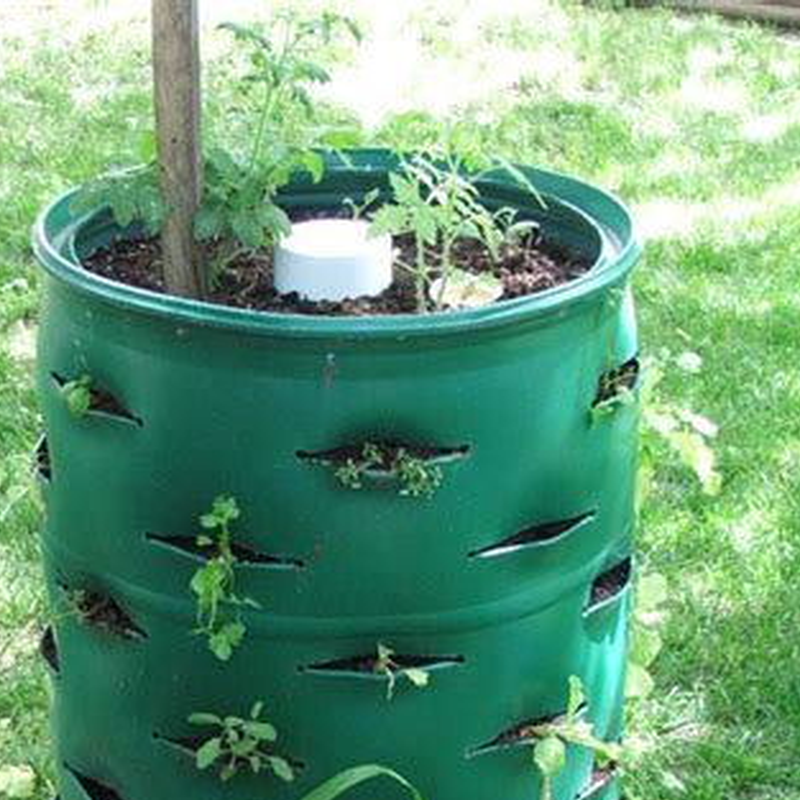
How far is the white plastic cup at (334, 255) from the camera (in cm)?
203.7
